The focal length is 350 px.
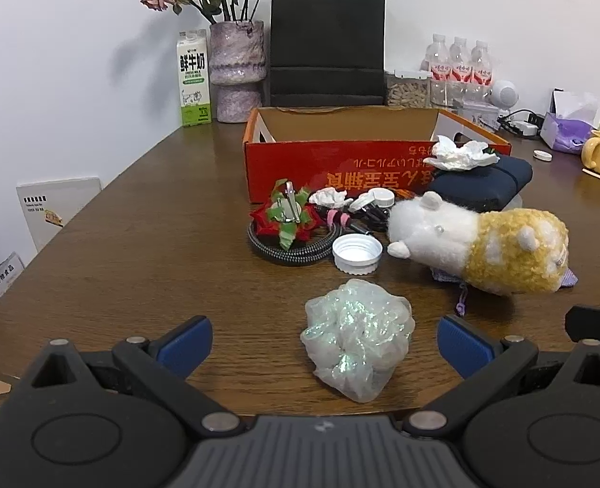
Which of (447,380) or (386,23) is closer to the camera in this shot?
(447,380)

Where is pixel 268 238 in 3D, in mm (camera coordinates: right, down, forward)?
(-28, -5, 317)

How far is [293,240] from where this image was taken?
306mm

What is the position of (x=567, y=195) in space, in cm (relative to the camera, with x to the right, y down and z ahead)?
(41.1, -7.2, 42.8)

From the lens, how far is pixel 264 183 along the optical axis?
1.277 feet

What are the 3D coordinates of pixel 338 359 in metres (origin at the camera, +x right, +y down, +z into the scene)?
(0.019, 0.060, 0.178)

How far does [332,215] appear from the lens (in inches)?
13.19

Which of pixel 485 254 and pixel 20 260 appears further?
pixel 20 260

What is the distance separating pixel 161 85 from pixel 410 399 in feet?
3.133

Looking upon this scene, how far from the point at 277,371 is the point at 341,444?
163mm

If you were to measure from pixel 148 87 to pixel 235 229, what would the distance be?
738 millimetres

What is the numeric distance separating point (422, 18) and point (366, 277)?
790mm

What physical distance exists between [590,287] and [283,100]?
2.316 ft

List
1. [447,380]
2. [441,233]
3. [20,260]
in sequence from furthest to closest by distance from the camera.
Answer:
[20,260] > [441,233] > [447,380]

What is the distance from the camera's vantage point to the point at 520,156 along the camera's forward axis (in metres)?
0.585

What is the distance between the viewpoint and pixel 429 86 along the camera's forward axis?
0.733 metres

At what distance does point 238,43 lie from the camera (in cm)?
68.6

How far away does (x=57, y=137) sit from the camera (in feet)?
3.025

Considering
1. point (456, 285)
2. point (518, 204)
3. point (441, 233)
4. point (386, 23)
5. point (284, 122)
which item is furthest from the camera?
point (386, 23)

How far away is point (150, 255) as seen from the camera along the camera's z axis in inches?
12.77

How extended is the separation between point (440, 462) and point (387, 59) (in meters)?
0.931

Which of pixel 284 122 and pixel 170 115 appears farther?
pixel 170 115

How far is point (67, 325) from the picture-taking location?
238 millimetres
